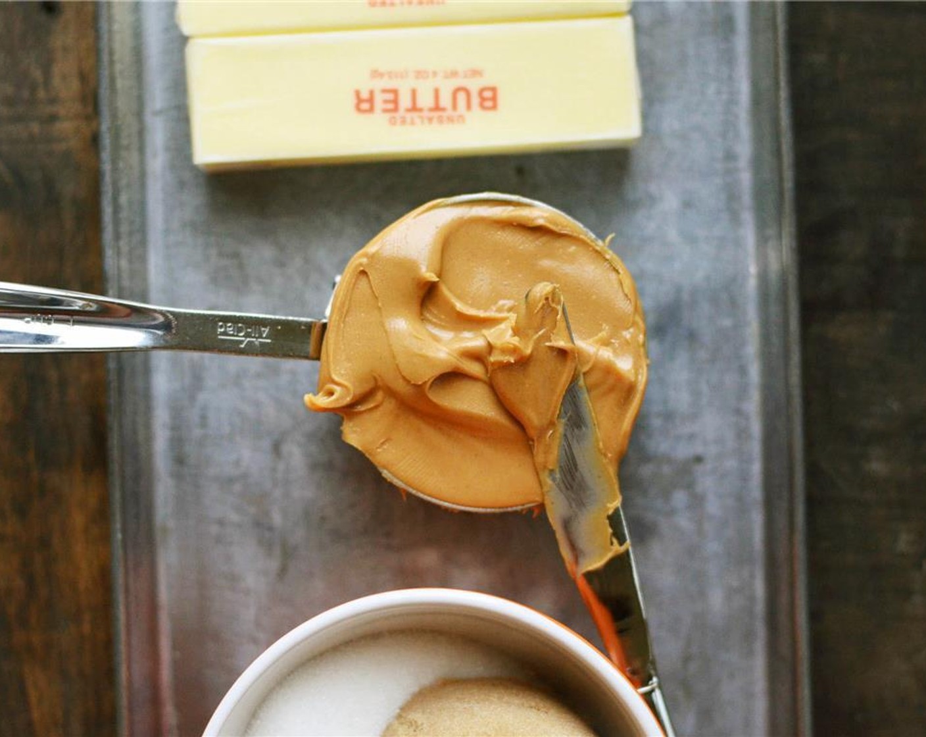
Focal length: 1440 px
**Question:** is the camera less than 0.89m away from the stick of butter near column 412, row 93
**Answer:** Yes

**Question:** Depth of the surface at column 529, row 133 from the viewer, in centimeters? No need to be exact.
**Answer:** Its depth is about 39cm.

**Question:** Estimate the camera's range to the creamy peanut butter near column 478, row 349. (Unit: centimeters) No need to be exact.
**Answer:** It's roughly 36cm from the lens.

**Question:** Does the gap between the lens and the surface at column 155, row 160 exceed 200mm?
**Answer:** Yes

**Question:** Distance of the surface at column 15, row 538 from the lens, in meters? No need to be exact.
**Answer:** Around 0.40m.

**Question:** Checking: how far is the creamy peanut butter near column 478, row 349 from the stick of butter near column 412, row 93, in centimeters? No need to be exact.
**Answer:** I get 8cm.

